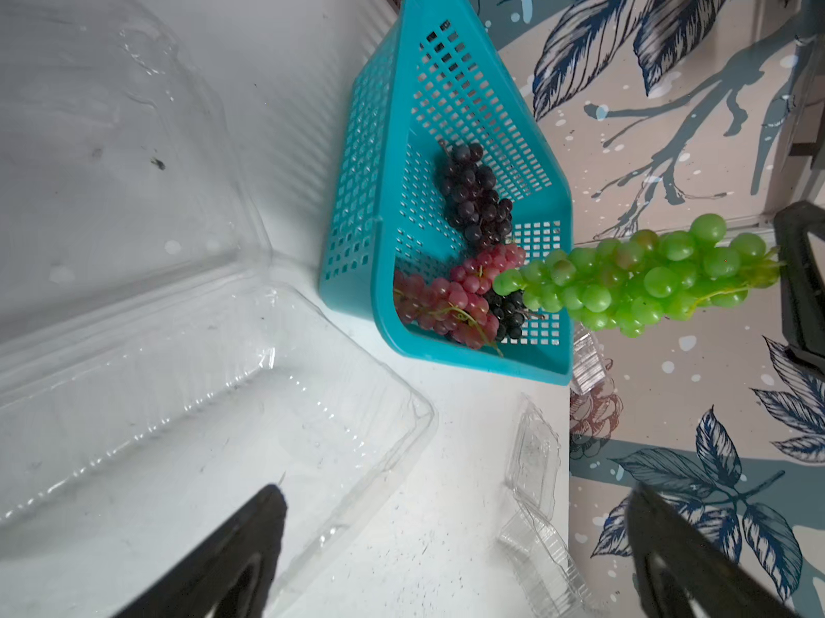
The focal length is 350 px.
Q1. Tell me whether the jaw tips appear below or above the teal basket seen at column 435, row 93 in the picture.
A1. The jaw tips appear below the teal basket seen at column 435, row 93 in the picture.

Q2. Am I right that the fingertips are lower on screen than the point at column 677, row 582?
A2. No.

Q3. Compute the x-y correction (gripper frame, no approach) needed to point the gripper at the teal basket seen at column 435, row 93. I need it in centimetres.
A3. In the tool frame, pointing the fingers straight at the teal basket seen at column 435, row 93 calls for a shift of 1.6 cm left and 10.5 cm up.

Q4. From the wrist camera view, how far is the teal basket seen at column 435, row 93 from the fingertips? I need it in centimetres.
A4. Right now, the teal basket is 33.1 cm from the gripper tips.

